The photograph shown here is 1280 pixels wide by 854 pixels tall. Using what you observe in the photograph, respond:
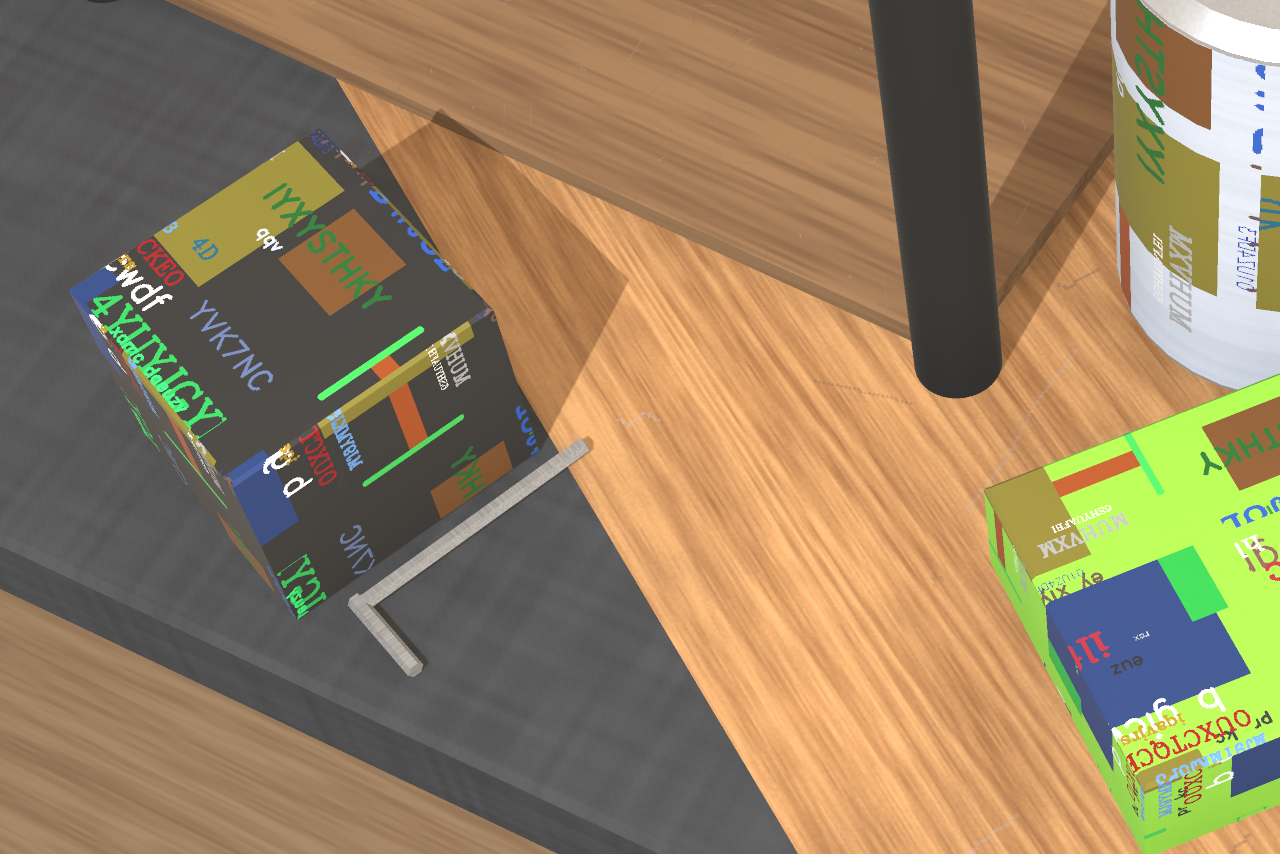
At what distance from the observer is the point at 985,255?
22.30 inches

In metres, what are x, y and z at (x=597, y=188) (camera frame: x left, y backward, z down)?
(0.009, -0.641, -0.053)

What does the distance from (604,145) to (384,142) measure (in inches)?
2.11

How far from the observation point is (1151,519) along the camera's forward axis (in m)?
0.543

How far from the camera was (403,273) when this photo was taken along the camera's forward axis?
0.575 m

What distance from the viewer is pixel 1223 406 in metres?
0.554

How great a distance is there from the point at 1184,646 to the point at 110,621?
232mm

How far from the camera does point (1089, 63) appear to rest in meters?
0.638

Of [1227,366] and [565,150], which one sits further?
[565,150]

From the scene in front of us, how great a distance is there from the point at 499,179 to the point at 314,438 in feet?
0.376

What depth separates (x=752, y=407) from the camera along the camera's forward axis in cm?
60.6

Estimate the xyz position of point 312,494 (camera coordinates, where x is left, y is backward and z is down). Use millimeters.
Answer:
(64, -569, 13)

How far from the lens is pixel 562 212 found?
2.111 ft

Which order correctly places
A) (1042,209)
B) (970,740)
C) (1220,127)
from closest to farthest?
(1220,127), (970,740), (1042,209)

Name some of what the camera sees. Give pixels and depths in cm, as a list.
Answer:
- box (310, 369): 56.5 cm

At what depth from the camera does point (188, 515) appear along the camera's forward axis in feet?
2.010

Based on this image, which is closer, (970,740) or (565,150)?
(970,740)

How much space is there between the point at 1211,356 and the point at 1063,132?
73 millimetres
